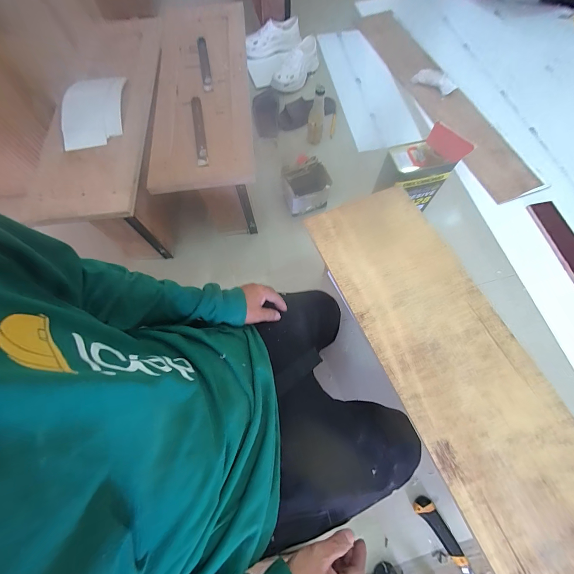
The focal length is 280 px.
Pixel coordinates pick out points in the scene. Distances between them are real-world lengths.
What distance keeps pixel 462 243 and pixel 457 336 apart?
0.536 metres

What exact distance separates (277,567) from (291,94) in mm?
1380

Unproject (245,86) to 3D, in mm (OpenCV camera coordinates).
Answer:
(-111, -537, 757)

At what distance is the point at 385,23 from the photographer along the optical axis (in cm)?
128.1

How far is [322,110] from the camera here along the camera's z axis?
90.2 centimetres

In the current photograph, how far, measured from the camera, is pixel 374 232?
23.21 inches

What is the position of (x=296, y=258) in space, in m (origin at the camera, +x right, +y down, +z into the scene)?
(0.029, -0.092, 0.896)

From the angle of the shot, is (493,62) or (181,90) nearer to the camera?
(181,90)

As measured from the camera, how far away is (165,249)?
821mm

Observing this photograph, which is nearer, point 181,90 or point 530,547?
point 530,547

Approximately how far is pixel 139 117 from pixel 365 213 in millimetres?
592

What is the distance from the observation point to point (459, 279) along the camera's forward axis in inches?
21.58

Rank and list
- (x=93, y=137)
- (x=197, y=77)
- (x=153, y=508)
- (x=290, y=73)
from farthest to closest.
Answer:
(x=290, y=73), (x=197, y=77), (x=93, y=137), (x=153, y=508)

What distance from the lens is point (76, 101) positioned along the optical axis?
0.715 m

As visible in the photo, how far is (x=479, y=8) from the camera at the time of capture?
52.18 inches

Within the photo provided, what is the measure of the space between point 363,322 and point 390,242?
18.2 cm

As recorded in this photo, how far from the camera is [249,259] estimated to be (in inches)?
35.88

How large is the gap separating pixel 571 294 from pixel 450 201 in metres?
0.439

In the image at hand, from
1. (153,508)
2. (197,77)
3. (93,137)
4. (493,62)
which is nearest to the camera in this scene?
(153,508)

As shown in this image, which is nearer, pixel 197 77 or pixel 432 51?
pixel 197 77

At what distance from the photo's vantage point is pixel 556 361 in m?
0.766

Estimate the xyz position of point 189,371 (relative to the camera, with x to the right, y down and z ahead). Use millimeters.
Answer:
(-134, 115, 387)

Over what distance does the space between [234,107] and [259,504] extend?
2.738 ft
